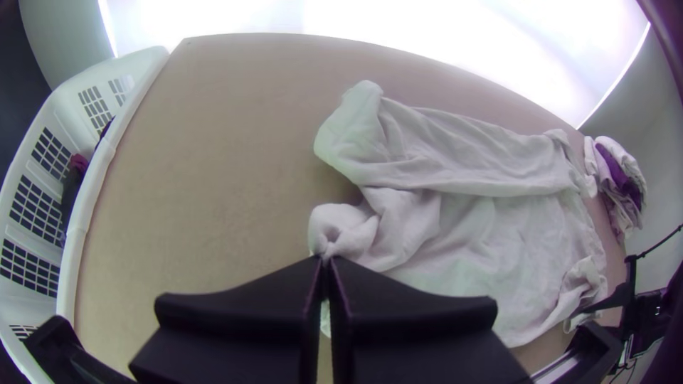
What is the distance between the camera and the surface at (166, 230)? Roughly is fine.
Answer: 0.18 m
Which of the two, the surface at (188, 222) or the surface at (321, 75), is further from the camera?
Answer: the surface at (321, 75)
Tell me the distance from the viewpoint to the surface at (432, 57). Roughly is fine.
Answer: 0.40 m
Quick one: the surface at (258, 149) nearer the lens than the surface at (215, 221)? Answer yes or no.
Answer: no
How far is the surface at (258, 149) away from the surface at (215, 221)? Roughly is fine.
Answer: 0.08 m
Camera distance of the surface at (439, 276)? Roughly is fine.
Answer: 0.18 m
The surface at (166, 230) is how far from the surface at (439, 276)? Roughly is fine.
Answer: 0.24 m
